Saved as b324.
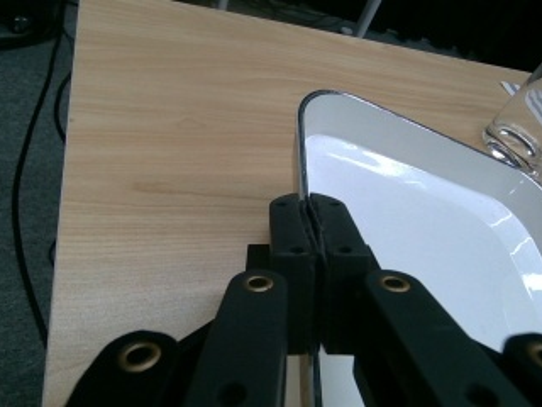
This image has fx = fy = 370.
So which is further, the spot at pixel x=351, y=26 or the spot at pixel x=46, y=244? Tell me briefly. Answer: Probably the spot at pixel x=351, y=26.
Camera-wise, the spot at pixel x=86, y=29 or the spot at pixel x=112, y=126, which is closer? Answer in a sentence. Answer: The nearer one is the spot at pixel x=112, y=126.
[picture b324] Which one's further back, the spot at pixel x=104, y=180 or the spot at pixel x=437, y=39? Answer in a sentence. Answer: That's the spot at pixel x=437, y=39.
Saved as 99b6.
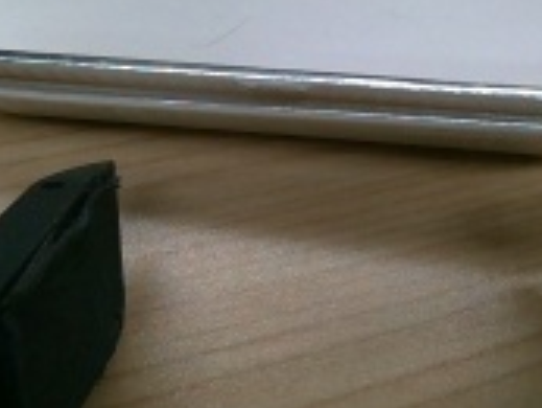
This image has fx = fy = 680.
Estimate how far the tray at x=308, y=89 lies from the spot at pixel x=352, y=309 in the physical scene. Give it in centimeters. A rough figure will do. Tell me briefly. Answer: About 4 cm.
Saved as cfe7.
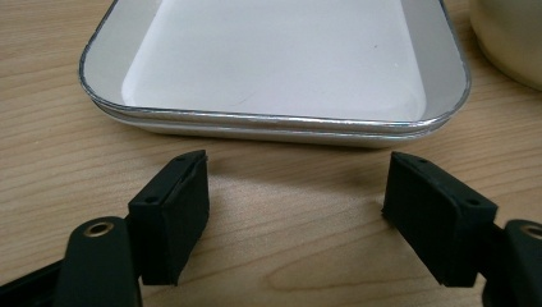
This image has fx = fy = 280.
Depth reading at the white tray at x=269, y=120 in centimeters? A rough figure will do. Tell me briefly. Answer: Roughly 9 cm.
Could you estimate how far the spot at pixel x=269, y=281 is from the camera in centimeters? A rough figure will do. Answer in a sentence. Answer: The depth is 9 cm.
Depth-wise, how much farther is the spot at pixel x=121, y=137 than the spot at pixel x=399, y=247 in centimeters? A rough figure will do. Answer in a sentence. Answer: My estimate is 2 cm.
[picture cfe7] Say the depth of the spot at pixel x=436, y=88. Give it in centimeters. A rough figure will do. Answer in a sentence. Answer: Its depth is about 12 cm.
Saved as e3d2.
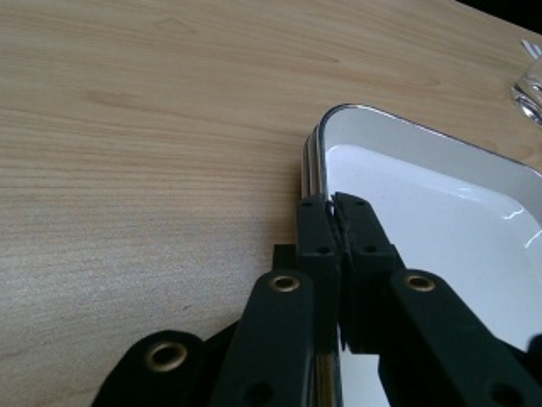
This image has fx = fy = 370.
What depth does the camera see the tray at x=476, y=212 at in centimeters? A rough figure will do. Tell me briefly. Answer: 20 cm, roughly.
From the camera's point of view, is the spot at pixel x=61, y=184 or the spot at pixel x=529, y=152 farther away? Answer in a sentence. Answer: The farther one is the spot at pixel x=529, y=152.
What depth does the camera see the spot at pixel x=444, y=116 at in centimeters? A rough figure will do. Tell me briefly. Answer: Close to 25 cm.
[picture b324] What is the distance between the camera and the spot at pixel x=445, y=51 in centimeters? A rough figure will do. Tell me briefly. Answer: Depth: 236 cm.
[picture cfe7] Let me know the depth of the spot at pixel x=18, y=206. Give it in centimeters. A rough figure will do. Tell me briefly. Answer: About 11 cm.
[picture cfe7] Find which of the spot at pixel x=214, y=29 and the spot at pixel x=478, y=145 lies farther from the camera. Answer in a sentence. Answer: The spot at pixel x=214, y=29 is more distant.
